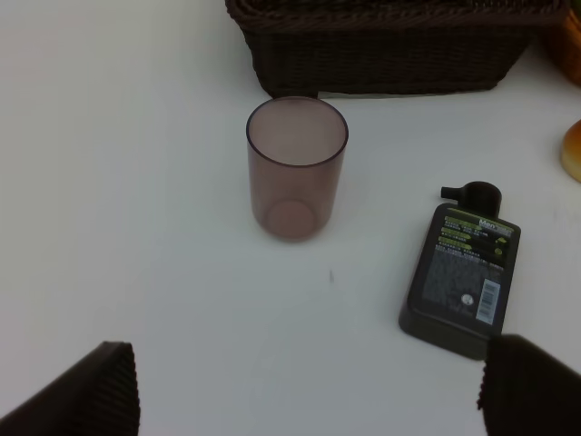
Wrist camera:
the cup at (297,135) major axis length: 11 centimeters
